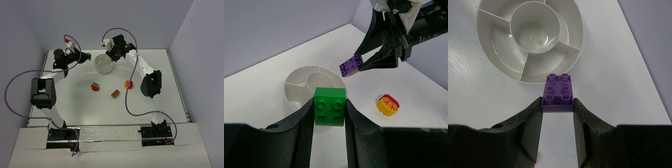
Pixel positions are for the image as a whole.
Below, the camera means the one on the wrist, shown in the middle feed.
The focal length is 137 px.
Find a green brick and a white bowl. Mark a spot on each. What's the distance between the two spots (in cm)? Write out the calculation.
Green brick: at (329, 106), depth ~ 13.4 cm
White bowl: at (294, 98), depth ~ 33.4 cm
Offset across the image ~ 9.6 cm
Depth offset = 33.4 - 13.4 = 20.0 cm
Straight-line distance = sqrt(offset across the image**2 + depth offset**2) = sqrt(9.6**2 + 20.0**2) = 22.2 cm
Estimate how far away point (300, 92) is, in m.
0.315
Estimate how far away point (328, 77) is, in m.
0.316
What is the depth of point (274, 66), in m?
0.430
